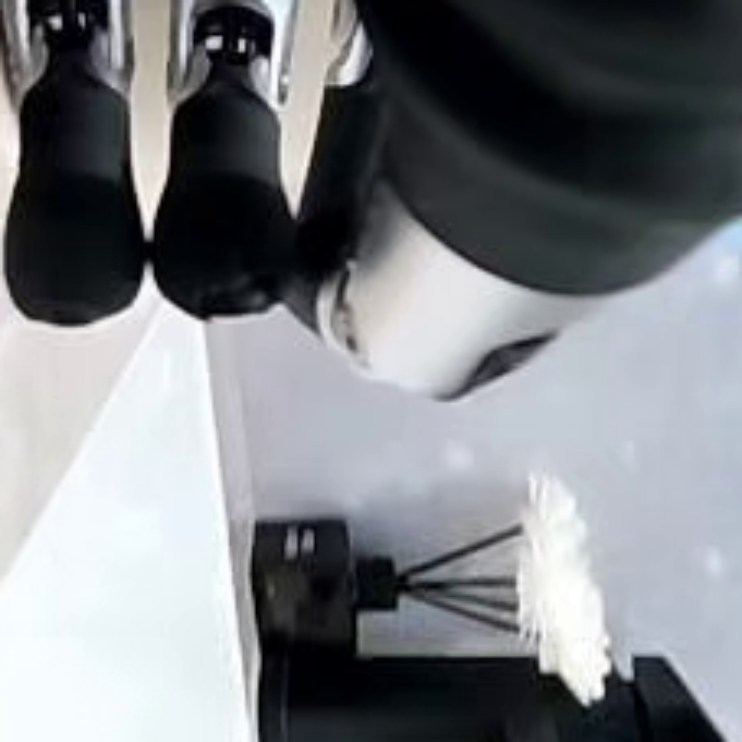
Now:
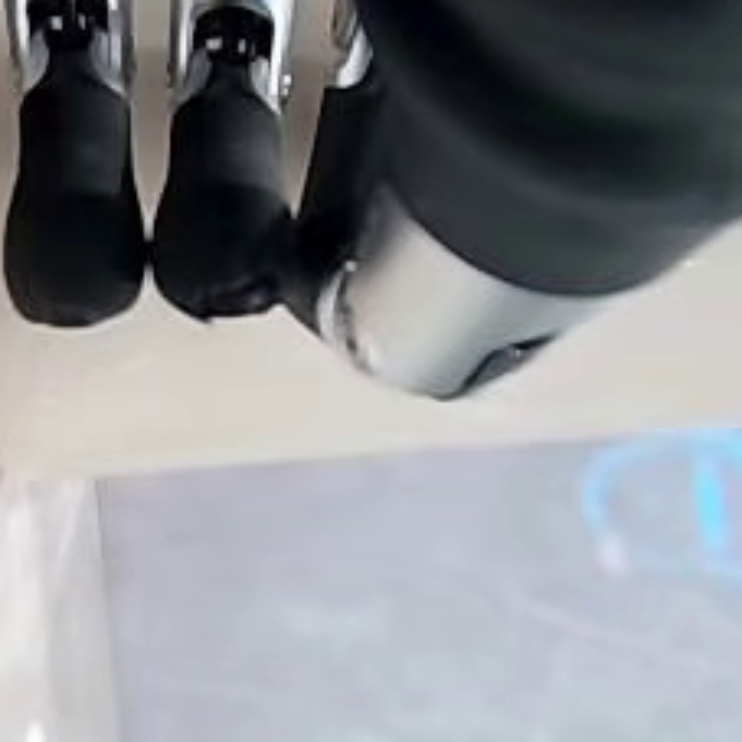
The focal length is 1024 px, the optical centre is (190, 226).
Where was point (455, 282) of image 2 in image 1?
on the gripper
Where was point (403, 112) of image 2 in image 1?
on the gripper
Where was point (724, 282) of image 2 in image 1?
hidden
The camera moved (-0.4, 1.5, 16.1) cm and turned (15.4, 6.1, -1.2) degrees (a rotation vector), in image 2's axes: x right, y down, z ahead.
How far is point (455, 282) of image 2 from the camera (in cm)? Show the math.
Match in image 1: it moves with the camera, so can't triangulate
Depth by eye ≈ 8.7 cm
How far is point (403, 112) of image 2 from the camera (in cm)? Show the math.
Match in image 1: it moves with the camera, so can't triangulate
Depth by eye ≈ 7.6 cm
